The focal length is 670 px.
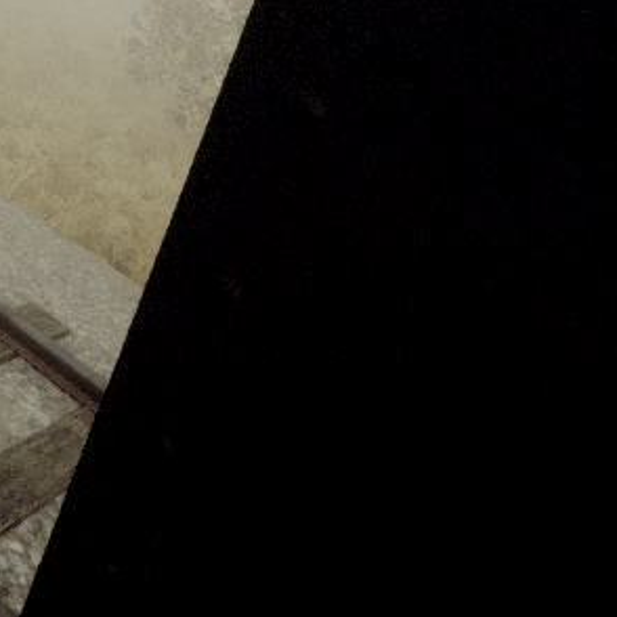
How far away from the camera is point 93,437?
1.32 meters

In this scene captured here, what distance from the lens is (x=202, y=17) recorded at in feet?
42.2

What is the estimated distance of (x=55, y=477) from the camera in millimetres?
3906

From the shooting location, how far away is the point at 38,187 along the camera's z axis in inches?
311

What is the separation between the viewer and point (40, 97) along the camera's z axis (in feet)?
33.2

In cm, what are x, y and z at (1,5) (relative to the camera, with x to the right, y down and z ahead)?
(-746, -729, 1483)

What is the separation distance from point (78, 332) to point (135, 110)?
7851 millimetres

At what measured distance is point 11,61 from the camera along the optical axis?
36.8ft

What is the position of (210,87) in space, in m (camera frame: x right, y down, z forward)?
(-1.75, -3.84, 11.08)

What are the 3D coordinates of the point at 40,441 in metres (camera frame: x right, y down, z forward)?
(-1.65, 0.78, 4.07)

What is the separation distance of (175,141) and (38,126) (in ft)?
7.90

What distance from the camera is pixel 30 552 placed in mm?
3521

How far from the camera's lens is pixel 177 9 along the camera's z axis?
12811 mm

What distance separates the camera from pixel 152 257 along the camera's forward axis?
7443mm
